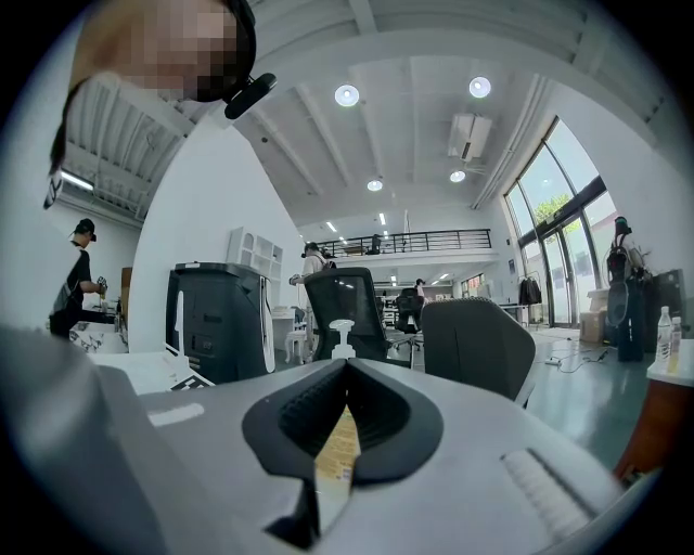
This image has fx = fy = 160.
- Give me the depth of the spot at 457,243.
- I'd estimate 18.0 feet.
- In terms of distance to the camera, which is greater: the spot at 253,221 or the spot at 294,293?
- That's the spot at 294,293.
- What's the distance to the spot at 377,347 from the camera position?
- The spot at 377,347 sits about 2.4 feet away.
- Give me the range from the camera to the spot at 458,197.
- Approximately 18.0 feet.
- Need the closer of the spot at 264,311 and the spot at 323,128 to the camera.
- The spot at 264,311, it seems.
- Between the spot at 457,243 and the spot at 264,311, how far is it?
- It comes to 21.8 feet.
